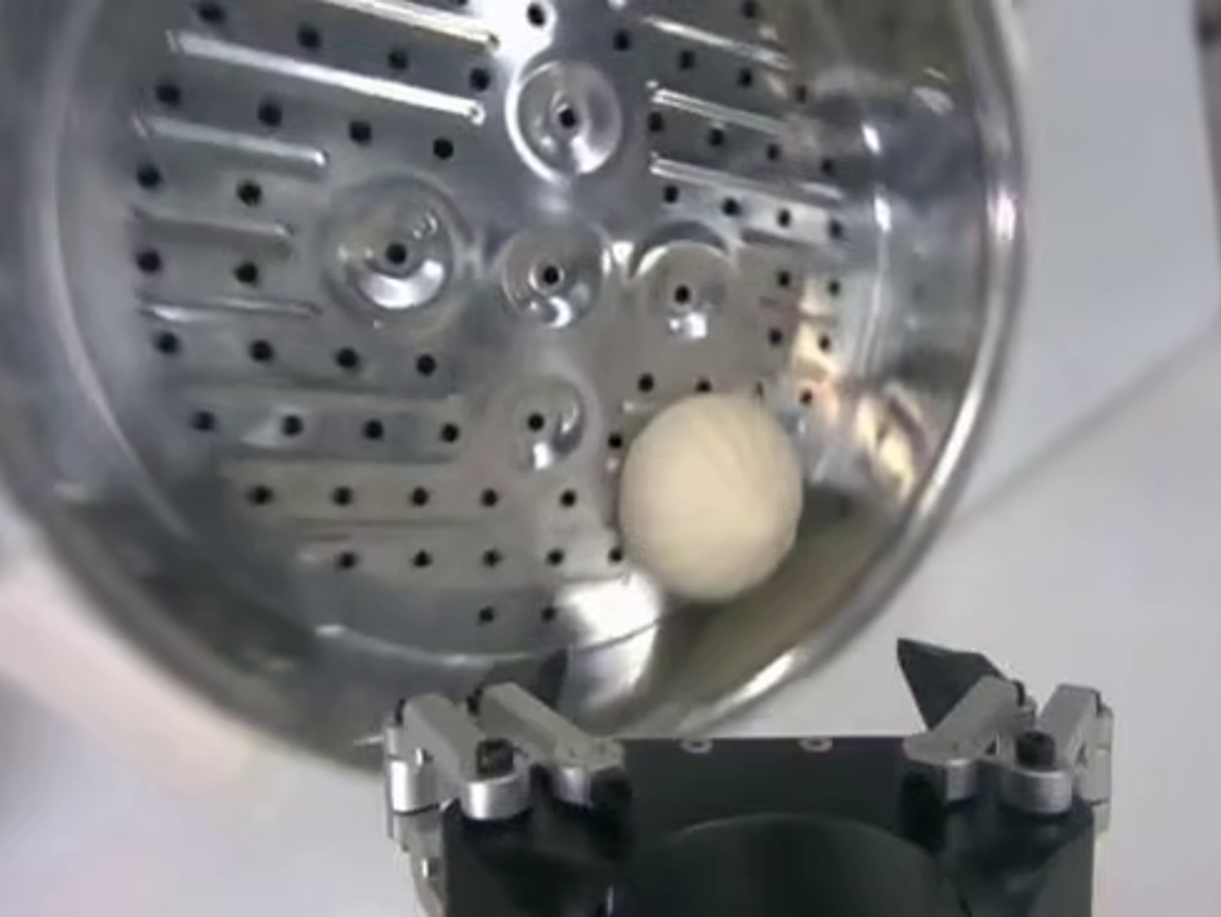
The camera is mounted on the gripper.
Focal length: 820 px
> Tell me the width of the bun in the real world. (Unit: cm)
7
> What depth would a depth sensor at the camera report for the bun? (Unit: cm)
29
